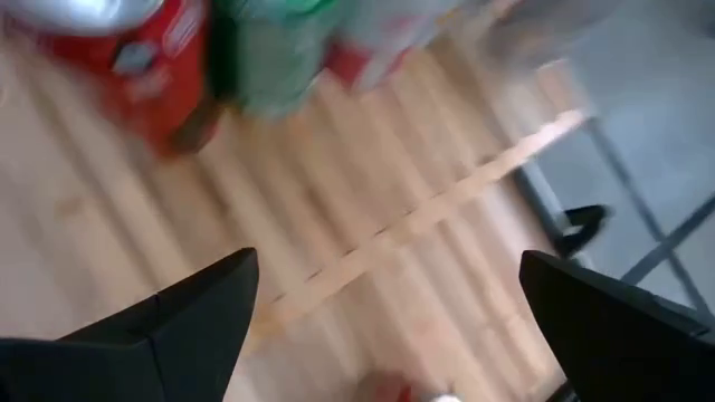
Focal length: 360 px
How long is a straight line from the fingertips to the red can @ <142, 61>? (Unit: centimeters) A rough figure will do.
approx. 11 centimeters
